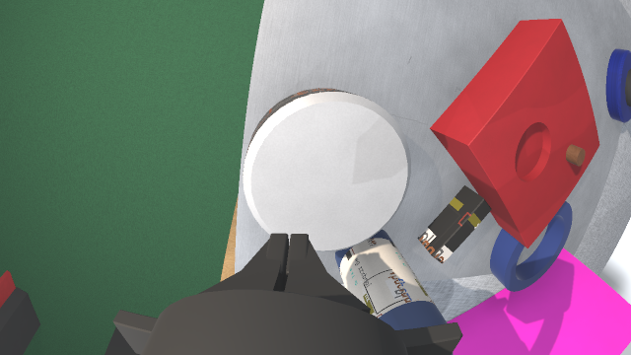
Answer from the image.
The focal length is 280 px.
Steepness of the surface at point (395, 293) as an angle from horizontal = 90 degrees
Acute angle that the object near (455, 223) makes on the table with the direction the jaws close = 50 degrees
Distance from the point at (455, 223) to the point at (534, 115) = 90 millimeters
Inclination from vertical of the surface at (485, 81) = 0 degrees
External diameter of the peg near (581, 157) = 13 millimeters
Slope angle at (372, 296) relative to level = 90 degrees
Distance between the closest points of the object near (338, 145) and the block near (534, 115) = 30 millimeters
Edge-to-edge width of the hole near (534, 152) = 40 millimeters
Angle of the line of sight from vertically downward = 23 degrees
